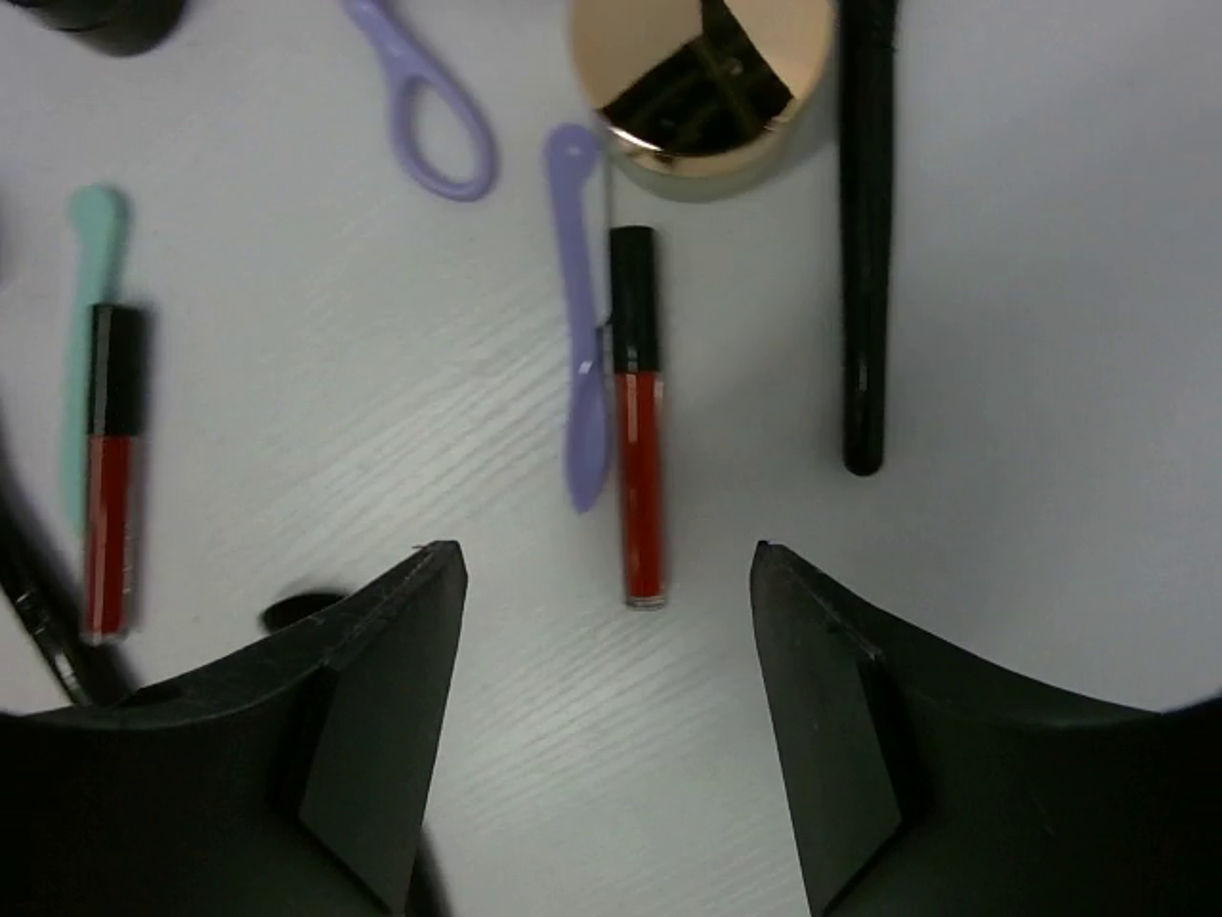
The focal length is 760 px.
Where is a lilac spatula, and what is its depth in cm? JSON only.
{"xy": [579, 325], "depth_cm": 20.9}
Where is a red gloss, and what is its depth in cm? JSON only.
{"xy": [640, 440], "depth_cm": 20.4}
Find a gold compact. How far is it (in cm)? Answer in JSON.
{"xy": [703, 77], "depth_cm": 15.9}
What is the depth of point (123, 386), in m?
0.22
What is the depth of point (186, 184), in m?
0.22
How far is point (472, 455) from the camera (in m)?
0.22
